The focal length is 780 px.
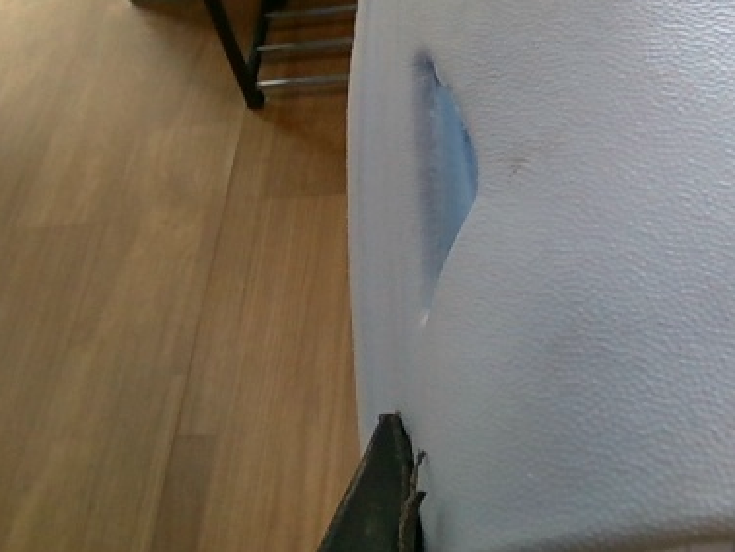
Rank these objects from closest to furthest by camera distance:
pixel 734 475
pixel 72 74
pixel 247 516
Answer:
1. pixel 734 475
2. pixel 247 516
3. pixel 72 74

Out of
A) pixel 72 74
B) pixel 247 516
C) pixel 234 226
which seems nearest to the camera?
pixel 247 516

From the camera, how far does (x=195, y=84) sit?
0.916 metres

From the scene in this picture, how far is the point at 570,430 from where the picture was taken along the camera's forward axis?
0.206ft

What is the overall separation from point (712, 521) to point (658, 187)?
0.027 metres

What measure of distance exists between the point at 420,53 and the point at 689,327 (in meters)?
0.049

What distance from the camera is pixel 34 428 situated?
674 millimetres

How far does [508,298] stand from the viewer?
2.74 inches

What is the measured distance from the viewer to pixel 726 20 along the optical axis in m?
0.071

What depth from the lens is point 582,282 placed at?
0.065 meters

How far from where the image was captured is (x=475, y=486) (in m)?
0.069

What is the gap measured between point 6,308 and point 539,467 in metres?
0.793

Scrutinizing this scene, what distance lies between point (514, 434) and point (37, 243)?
0.825 meters

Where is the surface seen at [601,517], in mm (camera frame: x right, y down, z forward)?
(18, 19, 59)

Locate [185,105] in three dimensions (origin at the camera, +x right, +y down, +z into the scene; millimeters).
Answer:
(-211, -197, 894)

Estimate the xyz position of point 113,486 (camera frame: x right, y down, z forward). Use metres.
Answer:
(-0.205, 0.171, 0.625)

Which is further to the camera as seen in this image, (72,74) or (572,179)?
(72,74)

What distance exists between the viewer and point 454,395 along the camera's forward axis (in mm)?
73

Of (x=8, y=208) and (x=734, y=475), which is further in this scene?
(x=8, y=208)

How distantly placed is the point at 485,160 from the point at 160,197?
2.543 feet

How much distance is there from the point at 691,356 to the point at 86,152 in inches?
35.46

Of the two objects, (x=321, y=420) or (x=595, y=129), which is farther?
(x=321, y=420)

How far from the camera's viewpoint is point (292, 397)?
2.104 feet
